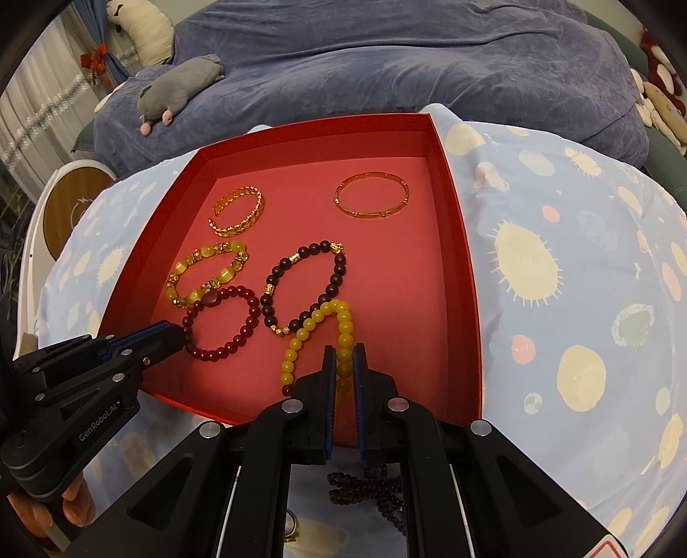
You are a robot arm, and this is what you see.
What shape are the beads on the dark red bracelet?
Mostly round
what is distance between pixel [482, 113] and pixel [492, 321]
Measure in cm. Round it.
70 centimeters
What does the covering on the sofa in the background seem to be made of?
It seems to be made of soft, plush fabric.
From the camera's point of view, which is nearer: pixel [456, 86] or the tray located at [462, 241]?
the tray located at [462, 241]
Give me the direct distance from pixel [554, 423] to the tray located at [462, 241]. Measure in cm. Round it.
13 centimeters
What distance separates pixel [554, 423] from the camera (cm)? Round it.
11 centimeters
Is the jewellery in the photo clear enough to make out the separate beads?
Yes, the jewellery is in clear enough focus that many separate beads can be seen.
